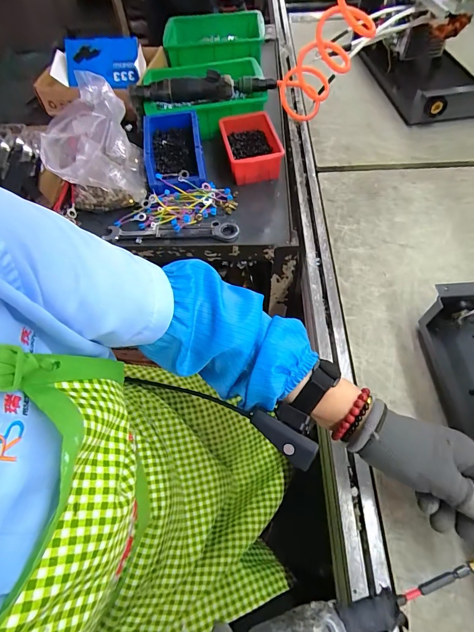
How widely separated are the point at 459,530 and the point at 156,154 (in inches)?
26.58

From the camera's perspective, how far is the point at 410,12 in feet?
2.164

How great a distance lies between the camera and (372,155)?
2.219ft

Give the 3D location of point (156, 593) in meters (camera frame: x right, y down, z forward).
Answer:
(-0.092, 0.317, 0.388)

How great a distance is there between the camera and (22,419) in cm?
21.2

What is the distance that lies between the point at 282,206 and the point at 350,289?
20.1 centimetres

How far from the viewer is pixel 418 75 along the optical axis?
0.832 meters

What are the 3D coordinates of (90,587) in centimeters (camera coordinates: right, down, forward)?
(-10.2, 18.9, 23.5)

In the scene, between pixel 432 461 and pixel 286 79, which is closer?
pixel 432 461

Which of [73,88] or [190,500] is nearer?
[190,500]

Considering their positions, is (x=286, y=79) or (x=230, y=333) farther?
(x=286, y=79)

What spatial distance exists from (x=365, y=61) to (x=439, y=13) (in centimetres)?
17.9

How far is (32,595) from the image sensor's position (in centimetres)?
19.3

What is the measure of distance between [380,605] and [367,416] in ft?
0.462

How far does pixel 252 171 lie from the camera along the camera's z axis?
1.995 ft

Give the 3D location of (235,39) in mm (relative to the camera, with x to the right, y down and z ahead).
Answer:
(-3, -676, 831)

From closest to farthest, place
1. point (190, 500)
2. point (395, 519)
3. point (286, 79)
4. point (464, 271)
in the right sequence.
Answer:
point (395, 519) → point (190, 500) → point (464, 271) → point (286, 79)

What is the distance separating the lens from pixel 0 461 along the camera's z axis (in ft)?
0.644

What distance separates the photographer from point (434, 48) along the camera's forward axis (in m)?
0.781

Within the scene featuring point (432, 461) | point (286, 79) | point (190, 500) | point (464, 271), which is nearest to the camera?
point (432, 461)

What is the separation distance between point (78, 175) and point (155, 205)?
0.125 meters

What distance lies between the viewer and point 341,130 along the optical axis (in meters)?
0.707

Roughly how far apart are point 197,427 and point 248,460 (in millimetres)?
108
